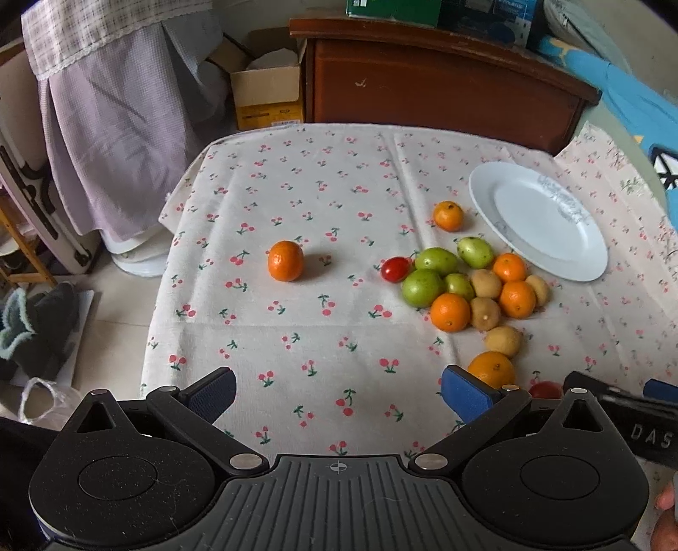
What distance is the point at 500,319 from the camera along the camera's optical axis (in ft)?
0.731

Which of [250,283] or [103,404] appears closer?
[103,404]

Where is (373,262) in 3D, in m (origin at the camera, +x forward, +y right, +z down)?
(0.272, 0.029, -0.026)

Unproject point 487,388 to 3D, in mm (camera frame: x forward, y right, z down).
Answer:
(103, 54, 35)

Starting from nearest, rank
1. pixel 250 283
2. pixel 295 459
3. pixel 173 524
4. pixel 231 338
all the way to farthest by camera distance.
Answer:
pixel 173 524
pixel 295 459
pixel 231 338
pixel 250 283

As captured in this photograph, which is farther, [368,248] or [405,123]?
[405,123]

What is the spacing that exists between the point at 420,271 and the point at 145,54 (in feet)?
1.663

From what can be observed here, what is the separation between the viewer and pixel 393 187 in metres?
0.338

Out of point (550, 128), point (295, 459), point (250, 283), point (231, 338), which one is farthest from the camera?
point (550, 128)

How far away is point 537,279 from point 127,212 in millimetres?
635

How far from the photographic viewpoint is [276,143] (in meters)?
0.383

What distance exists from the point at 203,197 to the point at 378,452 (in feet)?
0.985

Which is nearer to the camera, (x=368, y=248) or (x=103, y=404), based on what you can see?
(x=103, y=404)

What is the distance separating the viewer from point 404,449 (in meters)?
0.183

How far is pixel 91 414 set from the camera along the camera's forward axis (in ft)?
0.220

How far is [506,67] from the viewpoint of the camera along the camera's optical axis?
0.309 meters

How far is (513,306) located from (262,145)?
1.161 feet

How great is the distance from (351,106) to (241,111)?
24.3cm

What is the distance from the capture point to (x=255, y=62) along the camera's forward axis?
0.561 metres

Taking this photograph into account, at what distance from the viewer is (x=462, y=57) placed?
31.8 centimetres

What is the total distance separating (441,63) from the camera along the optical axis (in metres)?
0.330

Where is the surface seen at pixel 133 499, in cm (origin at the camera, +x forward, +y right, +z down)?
(4.1, -3.9, 3.9)

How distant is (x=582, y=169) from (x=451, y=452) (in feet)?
1.813
